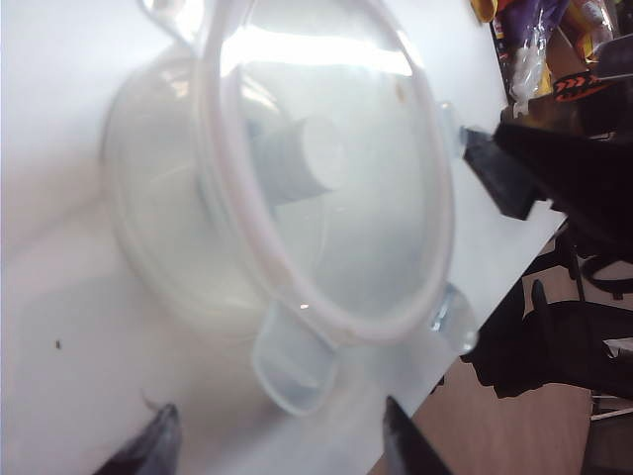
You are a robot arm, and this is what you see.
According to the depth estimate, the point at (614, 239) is 23 centimeters from the camera.
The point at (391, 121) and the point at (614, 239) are 13 centimeters apart.
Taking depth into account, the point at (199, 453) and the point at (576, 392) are 463 centimeters apart.
